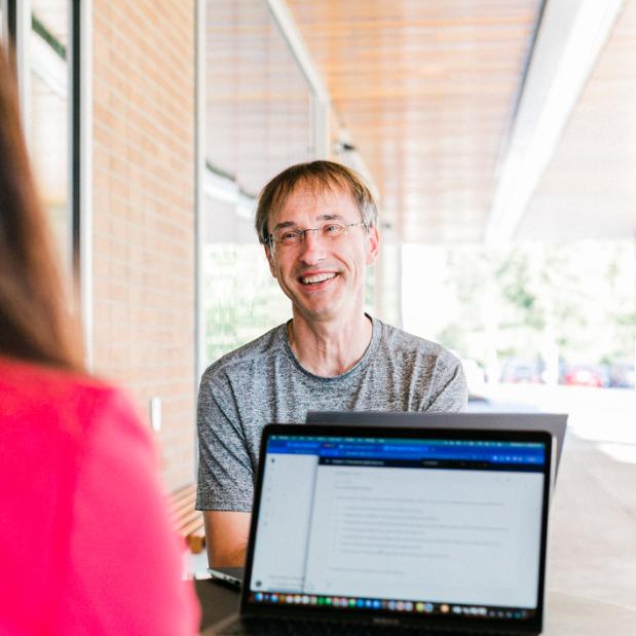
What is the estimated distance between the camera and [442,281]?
160ft

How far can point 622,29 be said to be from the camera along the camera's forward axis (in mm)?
7346

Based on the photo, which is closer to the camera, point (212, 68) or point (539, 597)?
point (539, 597)

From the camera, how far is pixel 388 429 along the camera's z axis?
1720 millimetres

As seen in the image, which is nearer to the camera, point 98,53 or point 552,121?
point 98,53

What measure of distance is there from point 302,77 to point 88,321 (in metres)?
5.78

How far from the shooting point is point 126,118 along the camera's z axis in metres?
4.24

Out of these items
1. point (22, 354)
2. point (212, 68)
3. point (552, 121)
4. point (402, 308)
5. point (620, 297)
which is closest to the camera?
point (22, 354)

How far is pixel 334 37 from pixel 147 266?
4382mm

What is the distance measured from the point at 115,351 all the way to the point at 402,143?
9159 millimetres

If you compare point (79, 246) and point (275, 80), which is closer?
point (79, 246)

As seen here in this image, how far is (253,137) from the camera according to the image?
7.13 m

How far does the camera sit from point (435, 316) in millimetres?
48341

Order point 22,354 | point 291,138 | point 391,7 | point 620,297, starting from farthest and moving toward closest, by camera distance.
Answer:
1. point 620,297
2. point 291,138
3. point 391,7
4. point 22,354

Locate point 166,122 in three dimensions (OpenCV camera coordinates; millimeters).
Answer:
(-706, -912, 4819)

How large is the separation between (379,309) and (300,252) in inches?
695

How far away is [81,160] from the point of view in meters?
3.70

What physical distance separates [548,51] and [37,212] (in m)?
7.73

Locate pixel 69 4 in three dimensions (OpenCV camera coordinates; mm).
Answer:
(-891, -1123, 3692)

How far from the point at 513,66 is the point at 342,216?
674 centimetres

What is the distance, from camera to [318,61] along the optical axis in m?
9.01

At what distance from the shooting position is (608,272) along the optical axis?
4590 centimetres

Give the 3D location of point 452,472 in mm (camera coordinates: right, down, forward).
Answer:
(219, 251, 1681)
